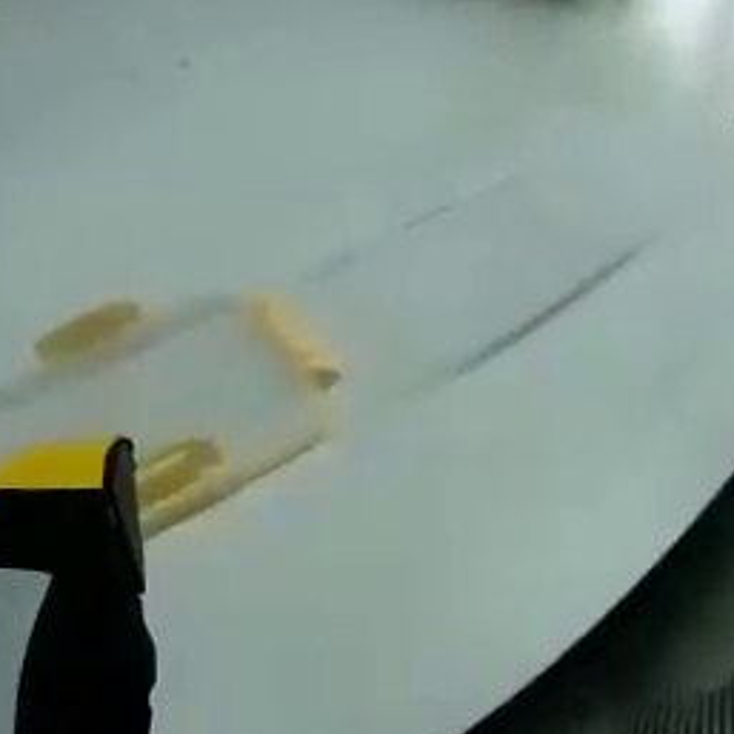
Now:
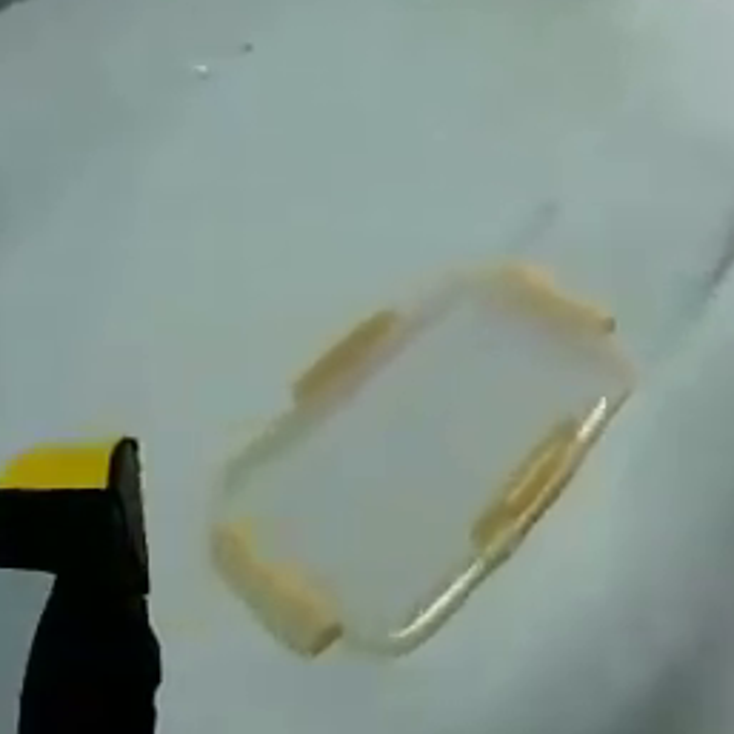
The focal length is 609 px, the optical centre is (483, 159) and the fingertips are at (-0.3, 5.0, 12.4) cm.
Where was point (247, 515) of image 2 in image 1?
out of view
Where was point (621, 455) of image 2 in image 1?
[278, 496]
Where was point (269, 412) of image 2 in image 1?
[17, 368]
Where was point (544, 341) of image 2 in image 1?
[267, 373]
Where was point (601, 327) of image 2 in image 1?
[312, 375]
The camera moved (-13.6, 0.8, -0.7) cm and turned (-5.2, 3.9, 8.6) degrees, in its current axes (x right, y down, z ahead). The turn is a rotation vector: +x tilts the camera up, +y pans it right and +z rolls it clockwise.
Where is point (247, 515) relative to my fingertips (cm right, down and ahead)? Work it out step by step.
Same point in image 1: out of view, so can't triangulate
Depth by eye ≈ 20.3 cm
Right of the camera ≈ -9.7 cm
Down from the camera ≈ 14.5 cm
Offset = (right, down, depth) - fingertips = (-9.7, 14.5, 20.3) - (-0.3, 5.0, 12.4) = (-9.4, 9.5, 7.9) cm
Would the fingertips close on that exact spot? no
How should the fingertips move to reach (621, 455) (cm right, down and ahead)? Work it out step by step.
Same point in image 1: (278, 496)
Lens distortion: too large to triangulate
Depth by eye ≈ 23.0 cm
Right of the camera ≈ 5.8 cm
Down from the camera ≈ 12.5 cm
Offset = (right, down, depth) - fingertips = (5.8, 12.5, 23.0) - (-0.3, 5.0, 12.4) = (6.1, 7.5, 10.6) cm
Would the fingertips close on that exact spot? no
